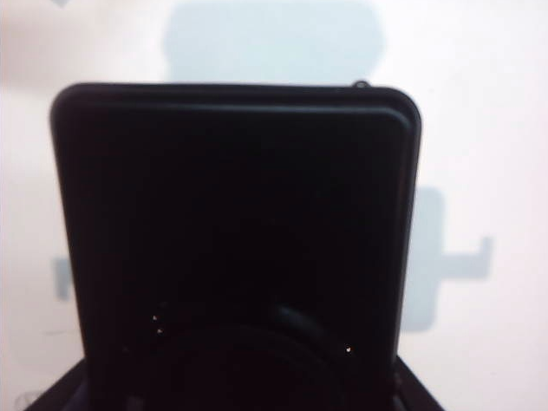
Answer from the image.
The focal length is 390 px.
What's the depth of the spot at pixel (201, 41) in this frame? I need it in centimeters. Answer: 15.5 cm.
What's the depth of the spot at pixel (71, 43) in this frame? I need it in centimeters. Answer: 15.5 cm.
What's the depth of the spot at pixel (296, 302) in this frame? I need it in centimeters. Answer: 7.9 cm.
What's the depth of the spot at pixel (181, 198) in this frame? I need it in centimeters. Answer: 7.4 cm.
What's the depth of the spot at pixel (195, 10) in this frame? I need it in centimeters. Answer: 15.3 cm.
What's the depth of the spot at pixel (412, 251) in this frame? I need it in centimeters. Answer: 17.1 cm.
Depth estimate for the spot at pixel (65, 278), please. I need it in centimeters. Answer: 17.2 cm.
